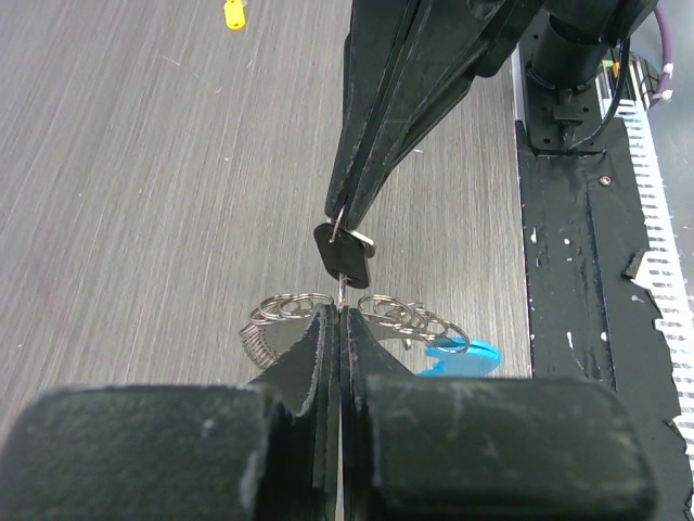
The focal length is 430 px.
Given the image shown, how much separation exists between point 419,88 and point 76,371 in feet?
1.215

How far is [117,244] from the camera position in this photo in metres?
0.401

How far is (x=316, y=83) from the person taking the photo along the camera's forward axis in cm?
46.4

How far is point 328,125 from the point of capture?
0.440 m

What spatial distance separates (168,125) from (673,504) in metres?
0.547

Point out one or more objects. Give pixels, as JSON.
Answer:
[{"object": "blue tag", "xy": [462, 355]}, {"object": "small silver rings", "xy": [284, 310]}, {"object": "small yellow tag", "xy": [234, 13]}]

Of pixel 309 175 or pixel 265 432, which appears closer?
pixel 265 432

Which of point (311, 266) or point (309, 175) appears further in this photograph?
point (309, 175)

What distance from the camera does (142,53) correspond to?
1.642 ft

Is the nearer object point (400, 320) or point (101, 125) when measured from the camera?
point (400, 320)

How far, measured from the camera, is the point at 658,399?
316 mm

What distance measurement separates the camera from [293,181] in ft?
1.364

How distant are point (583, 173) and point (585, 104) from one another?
0.075 m

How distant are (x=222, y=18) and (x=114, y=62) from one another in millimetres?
138

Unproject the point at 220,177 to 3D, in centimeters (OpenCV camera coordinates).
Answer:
(-12.7, -8.5, 42.4)

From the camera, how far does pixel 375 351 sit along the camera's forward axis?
0.327 feet

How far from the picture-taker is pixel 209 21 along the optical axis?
0.515 meters

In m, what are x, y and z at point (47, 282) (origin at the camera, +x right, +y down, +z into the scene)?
(-0.279, 0.018, 0.391)
